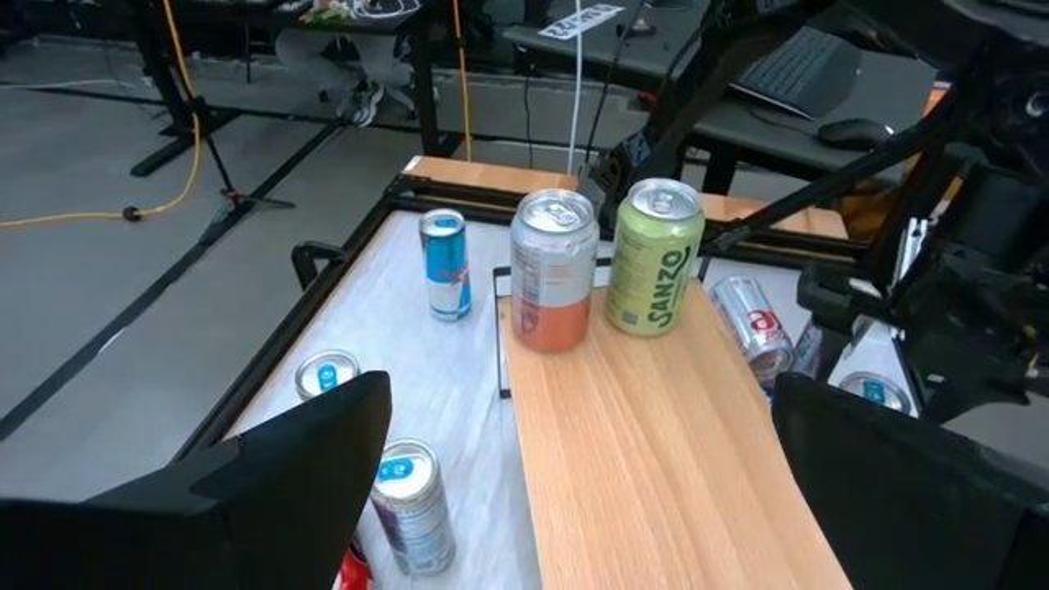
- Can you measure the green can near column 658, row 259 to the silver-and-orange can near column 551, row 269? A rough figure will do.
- 0.08 m
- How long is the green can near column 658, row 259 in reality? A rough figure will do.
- 0.13 m
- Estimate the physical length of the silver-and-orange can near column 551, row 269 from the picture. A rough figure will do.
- 0.13 m
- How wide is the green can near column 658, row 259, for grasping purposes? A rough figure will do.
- 0.06 m
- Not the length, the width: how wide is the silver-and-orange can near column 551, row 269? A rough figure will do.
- 0.06 m
